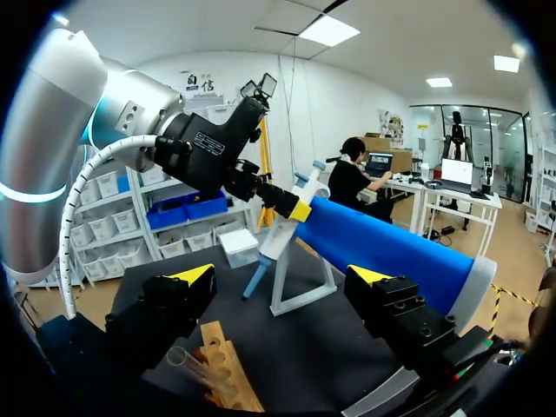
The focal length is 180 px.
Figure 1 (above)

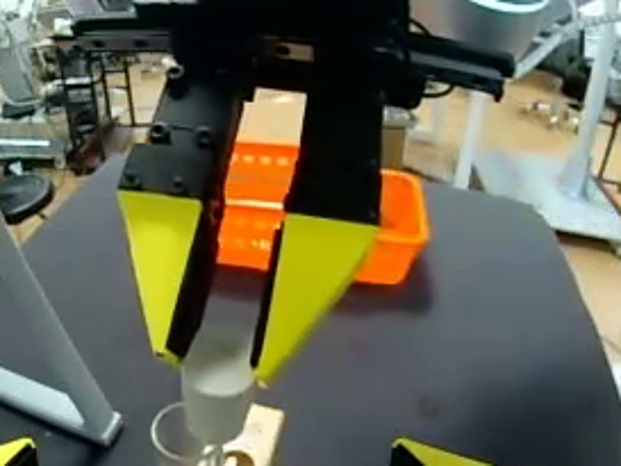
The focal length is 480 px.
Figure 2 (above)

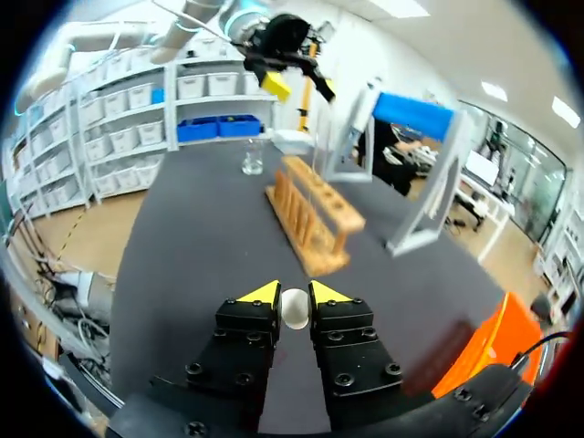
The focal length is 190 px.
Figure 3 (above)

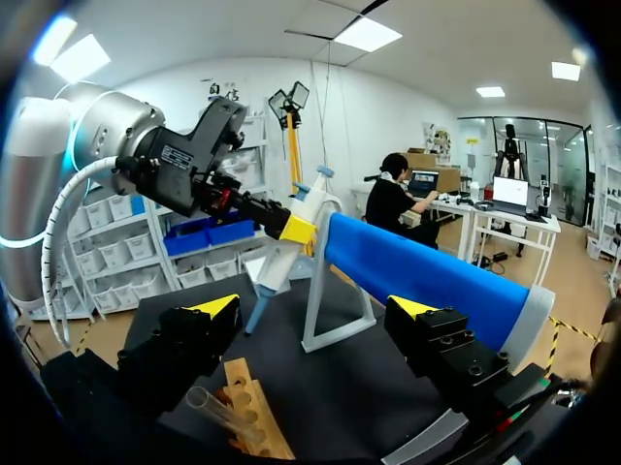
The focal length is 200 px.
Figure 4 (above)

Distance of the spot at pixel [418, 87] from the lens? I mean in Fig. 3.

2.73 metres

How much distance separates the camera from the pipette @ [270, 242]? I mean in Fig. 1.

0.24 metres

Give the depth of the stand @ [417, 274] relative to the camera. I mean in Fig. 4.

0.15 metres

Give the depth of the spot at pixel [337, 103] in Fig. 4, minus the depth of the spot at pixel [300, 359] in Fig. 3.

2.33 metres

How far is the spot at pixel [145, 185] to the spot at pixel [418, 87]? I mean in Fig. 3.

4.88 metres

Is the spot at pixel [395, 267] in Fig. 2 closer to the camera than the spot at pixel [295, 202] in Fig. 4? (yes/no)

no

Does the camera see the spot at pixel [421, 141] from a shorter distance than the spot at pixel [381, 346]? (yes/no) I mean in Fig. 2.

no

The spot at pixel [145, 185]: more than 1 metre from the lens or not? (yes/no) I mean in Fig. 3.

yes

